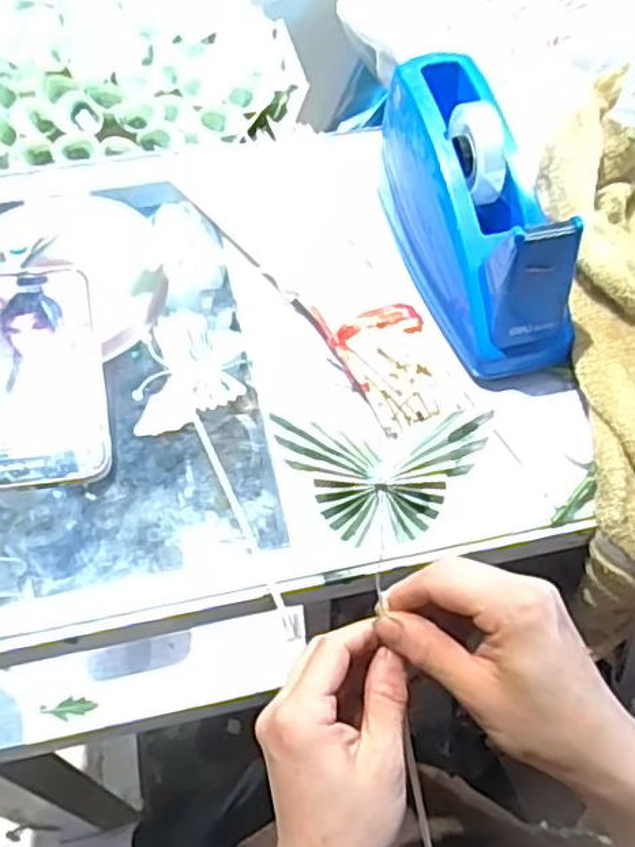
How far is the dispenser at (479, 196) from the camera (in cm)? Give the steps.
Endpoints: (392, 73), (565, 361)
Actual size ≈ 22.2 cm
Apparent size = √((565 − 392)² + (361 − 73)²) = 336 px
Focal length ≈ 760 px
Distance = focal length × actual size ÷ apparent size = 760 × 22.2 ÷ 336 = 50.2 cm
